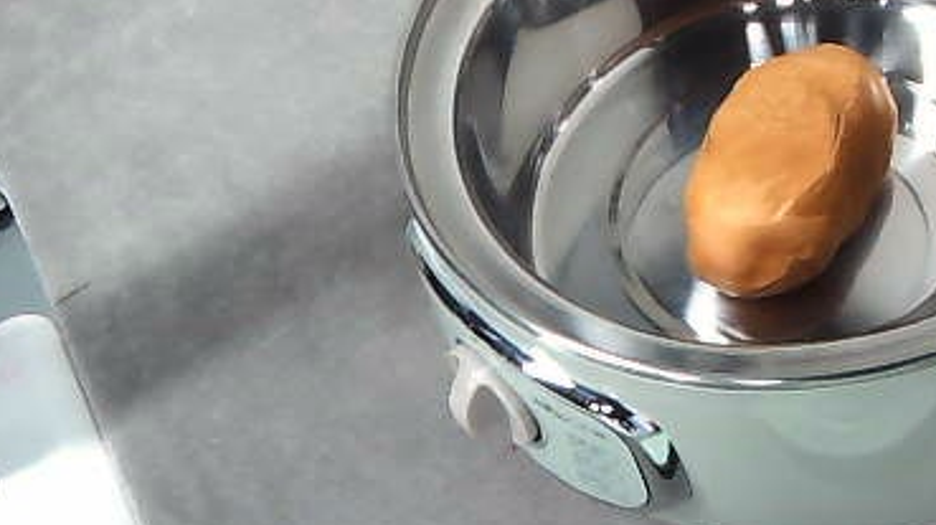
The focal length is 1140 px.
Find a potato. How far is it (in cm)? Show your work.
Pixel: (795, 153)
Endpoints: (726, 292), (848, 50)
Apparent size = sqrt((848 - 726)^2 + (292 - 50)^2) = 271 px
Physical size ≈ 8.8 cm
Distance = focal length * physical size / apparent size = 1140 * 8.8 / 271 = 37.0 cm
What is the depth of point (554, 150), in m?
0.45
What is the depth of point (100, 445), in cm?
50.0
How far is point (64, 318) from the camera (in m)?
0.54
